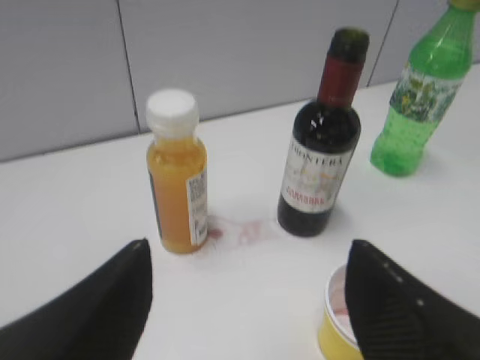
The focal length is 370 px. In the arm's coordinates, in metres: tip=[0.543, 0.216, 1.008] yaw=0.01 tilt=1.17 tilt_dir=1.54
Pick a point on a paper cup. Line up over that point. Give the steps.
Paper cup: pixel (337, 341)
Going straight down, the gripper lands: below the picture
Offset right in the picture ~ 0.081 m
Offset up in the picture ~ 0.044 m
Picture right, in the arm's axes = (cos(yaw), sin(yaw)) = (cos(0.01), sin(0.01)) = (1.000, 0.010)
Picture up, in the arm's axes = (-sin(yaw), cos(yaw)) = (-0.010, 1.000)
Move = offset right * picture right + offset up * picture up = 0.081 * (1.000, 0.010) + 0.044 * (-0.010, 1.000) = (0.081, 0.045) m
Goal = tip + move = (0.543, 0.216) + (0.081, 0.045) = (0.624, 0.261) m
Distance to move = sqrt(0.081**2 + 0.045**2) = 0.093 m
Lined up already (within 0.02 m)? 0.093 >= 0.02, so no
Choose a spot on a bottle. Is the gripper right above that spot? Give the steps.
Bottle: pixel (325, 134)
Going straight down, the gripper lands: below the picture
Offset right in the picture ~ 0.074 m
Offset up in the picture ~ 0.180 m
Picture right, in the arm's axes = (cos(yaw), sin(yaw)) = (cos(0.01), sin(0.01)) = (1.000, 0.010)
Picture up, in the arm's axes = (-sin(yaw), cos(yaw)) = (-0.010, 1.000)
Move = offset right * picture right + offset up * picture up = 0.074 * (1.000, 0.010) + 0.180 * (-0.010, 1.000) = (0.072, 0.181) m
Goal = tip + move = (0.543, 0.216) + (0.072, 0.181) = (0.615, 0.397) m
Distance to move = sqrt(0.072**2 + 0.181**2) = 0.195 m
Lined up (within 0.02 m)? 0.195 >= 0.02, so no
